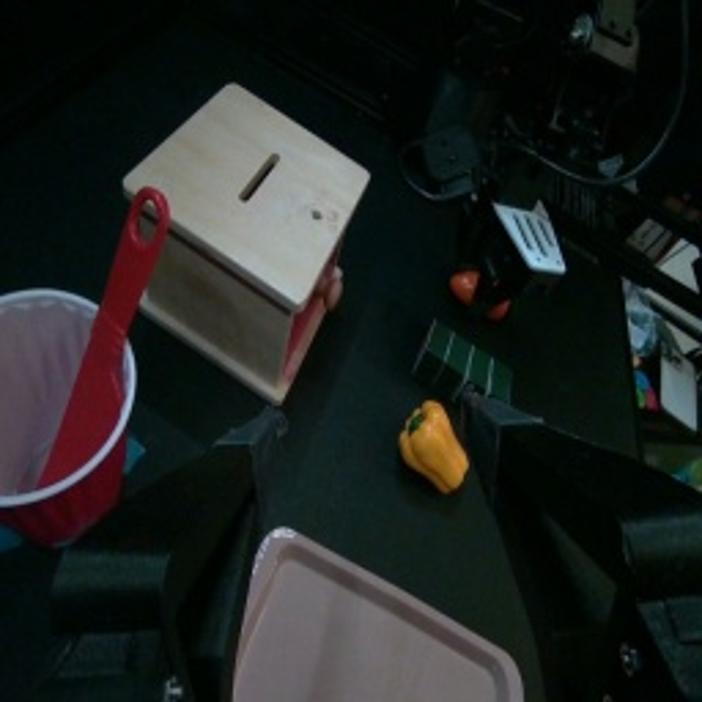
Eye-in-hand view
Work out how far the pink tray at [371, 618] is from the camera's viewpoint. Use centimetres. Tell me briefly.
It's about 33.9 cm away.
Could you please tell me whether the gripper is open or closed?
The gripper is open, with a wide gap between its fingers.
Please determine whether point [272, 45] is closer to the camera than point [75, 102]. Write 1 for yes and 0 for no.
0
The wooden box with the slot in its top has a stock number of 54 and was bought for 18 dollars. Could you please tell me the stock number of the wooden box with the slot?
The stock number of the wooden box is 54.
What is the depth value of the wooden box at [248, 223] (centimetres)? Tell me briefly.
34.6 cm from the camera.
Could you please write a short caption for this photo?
A robot gripper hovers over a dark table holding a wooden box, a cup with a red utensil, a pepper and a tray.
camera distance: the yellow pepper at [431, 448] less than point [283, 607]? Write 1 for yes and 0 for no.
0
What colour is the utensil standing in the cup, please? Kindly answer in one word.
Red
